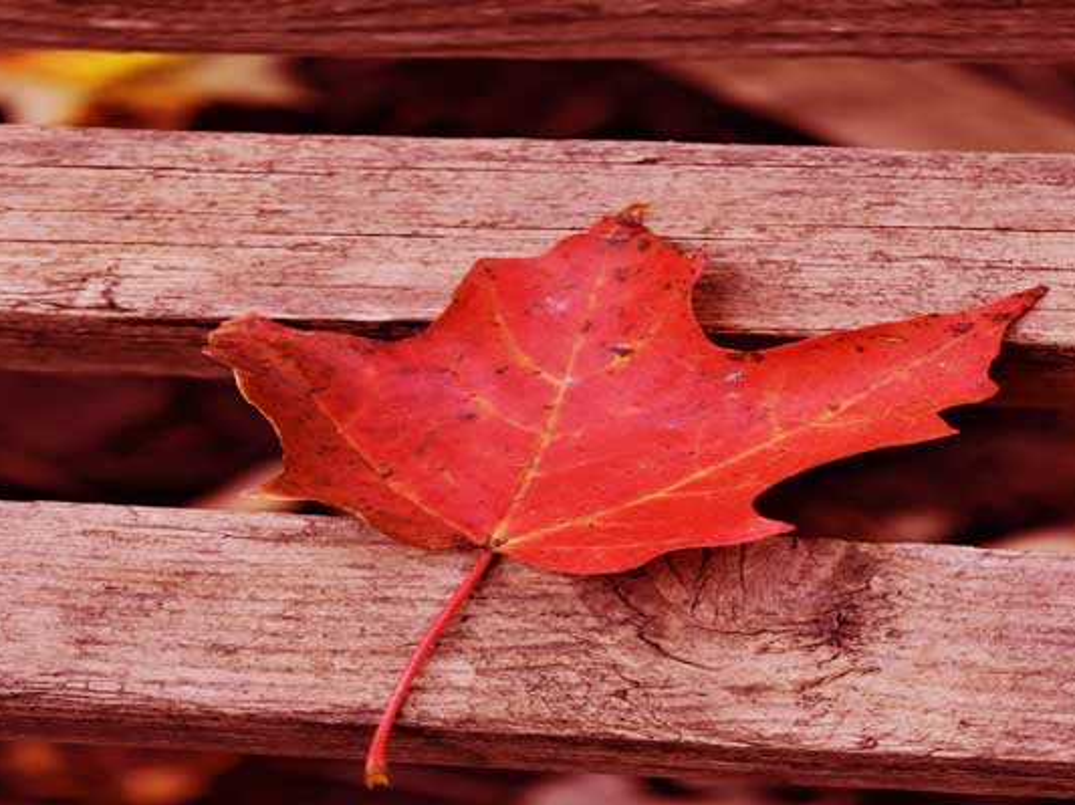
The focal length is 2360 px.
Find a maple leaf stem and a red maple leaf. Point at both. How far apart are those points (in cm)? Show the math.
Maple leaf stem: at (416, 664), depth ≈ 28.5 cm
Red maple leaf: at (585, 410), depth ≈ 29.5 cm
Gap in the image plane ≈ 3.7 cm
Depth gap = 29.5 − 28.5 = 1.0 cm
Distance = √(gap in the image plane² + depth gap²) = √(3.7² + 1.0²) = 3.8 cm
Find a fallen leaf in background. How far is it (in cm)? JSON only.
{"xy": [69, 85], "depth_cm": 48.0}
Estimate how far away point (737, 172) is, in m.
0.33
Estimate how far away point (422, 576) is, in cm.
29.4
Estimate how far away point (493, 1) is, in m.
0.35
